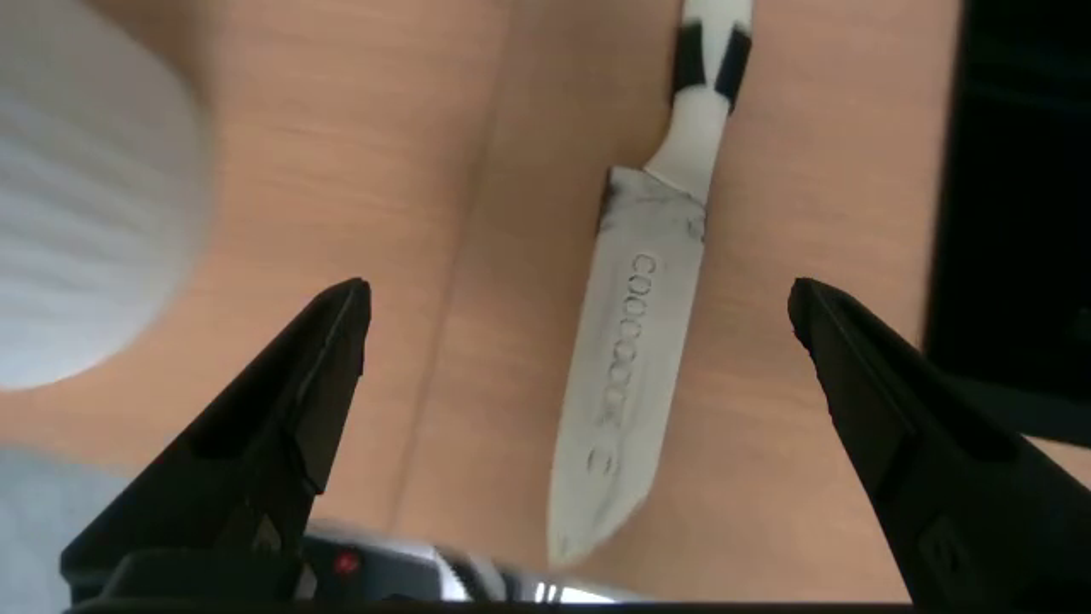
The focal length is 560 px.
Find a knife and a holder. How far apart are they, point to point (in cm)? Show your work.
Knife: pixel (640, 341), depth ≈ 23.9 cm
Holder: pixel (77, 188), depth ≈ 19.7 cm
Offset in the image plane ≈ 21.5 cm
Depth offset = 23.9 - 19.7 = 4.2 cm
Distance = sqrt(offset in the image plane^2 + depth offset^2) = sqrt(21.5^2 + 4.2^2) = 21.9 cm
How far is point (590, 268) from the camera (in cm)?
25.5
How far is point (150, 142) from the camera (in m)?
0.235
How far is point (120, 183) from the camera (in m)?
0.215
